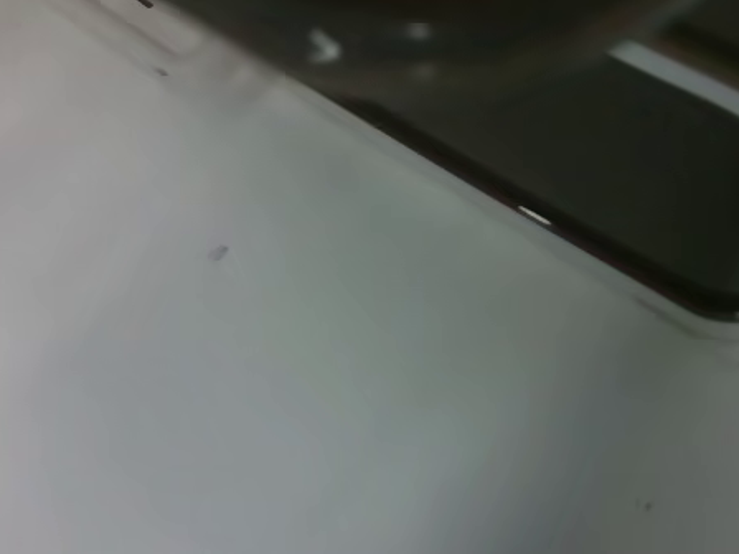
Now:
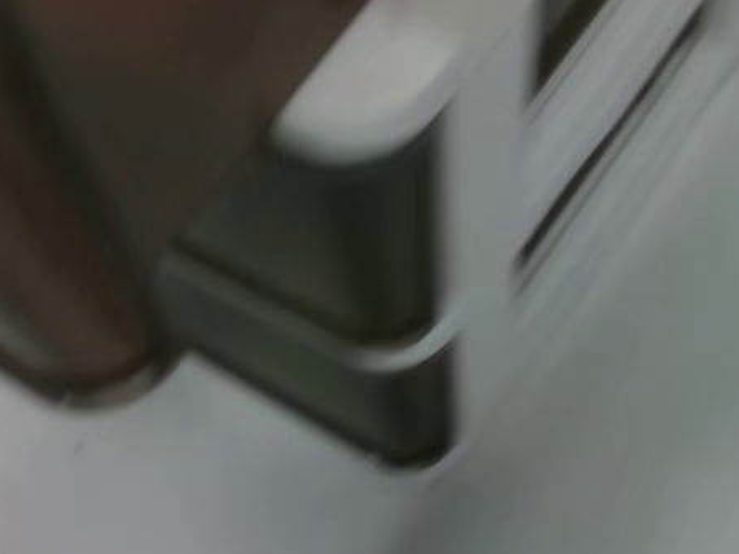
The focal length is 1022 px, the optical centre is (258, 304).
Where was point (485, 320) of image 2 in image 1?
out of view
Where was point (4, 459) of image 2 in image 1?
[120, 271]
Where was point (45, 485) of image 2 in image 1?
[174, 310]
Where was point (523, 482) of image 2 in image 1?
out of view
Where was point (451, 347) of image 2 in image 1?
out of view
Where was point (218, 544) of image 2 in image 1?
[414, 409]
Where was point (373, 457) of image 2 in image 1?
[663, 302]
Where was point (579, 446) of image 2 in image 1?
out of view
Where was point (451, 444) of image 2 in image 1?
out of view
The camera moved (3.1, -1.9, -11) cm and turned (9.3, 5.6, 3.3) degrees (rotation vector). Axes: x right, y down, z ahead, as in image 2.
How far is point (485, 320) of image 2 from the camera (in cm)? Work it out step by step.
Match in image 1: out of view, so can't triangulate
Estimated depth ~ 28.9 cm
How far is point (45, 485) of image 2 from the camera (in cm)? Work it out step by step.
Match in image 1: (174, 310)
Lens distortion: small
Without the rotation = (174, 310) rotated by (-9.3, -5.6, -3.3) degrees = (75, 487)
Shift in x = 75 - 45 = 30 px
Pixels from centre = 75 - 258 = -183 px
Depth = (focal length * move right - pixels from centre * move ahead) / shift = (1022 * 3.1 - (-183) * (-11)) / 30 = (3168.2 - 2013) / 30 = 1155.2 / 30 = 38.5 cm
